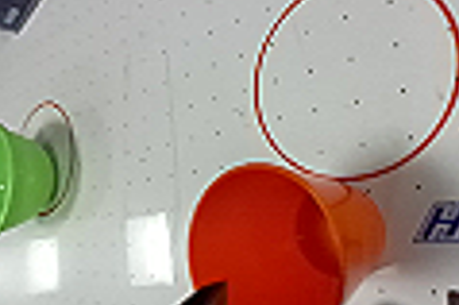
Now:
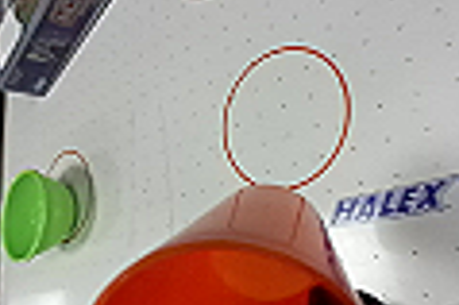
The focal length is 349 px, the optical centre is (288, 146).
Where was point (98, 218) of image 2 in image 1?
[82, 189]
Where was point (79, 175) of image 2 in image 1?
[58, 134]
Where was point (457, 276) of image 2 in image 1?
out of view
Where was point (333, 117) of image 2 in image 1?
[434, 80]
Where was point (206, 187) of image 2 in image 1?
[227, 164]
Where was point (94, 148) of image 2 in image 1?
[78, 101]
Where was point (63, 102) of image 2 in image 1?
[40, 40]
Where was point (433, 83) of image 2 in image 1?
out of view
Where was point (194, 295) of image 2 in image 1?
out of view
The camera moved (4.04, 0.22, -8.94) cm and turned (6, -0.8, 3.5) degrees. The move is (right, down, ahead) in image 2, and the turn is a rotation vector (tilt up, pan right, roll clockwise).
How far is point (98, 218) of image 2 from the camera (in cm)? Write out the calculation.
In image 1: (82, 189)
Lens distortion: small
Corrected for the turn = (82, 189) rotated by (-6, 0.8, -3.5) degrees = (89, 239)
Disparity in y = 239 − 218 = 21 px
Pixels from centre = 239 − 146 = 93 px
Depth = (focal length × move down − pixels from centre × move ahead) / disparity = (349 × 0.22 − 93 × (-8.94)) / 21 = (76.78 − (-831.42)) / 21 = 908.2 / 21 = 43.2 cm
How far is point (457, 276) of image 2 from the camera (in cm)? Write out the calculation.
In image 1: out of view, so can't triangulate
Depth ≈ 20.9 cm
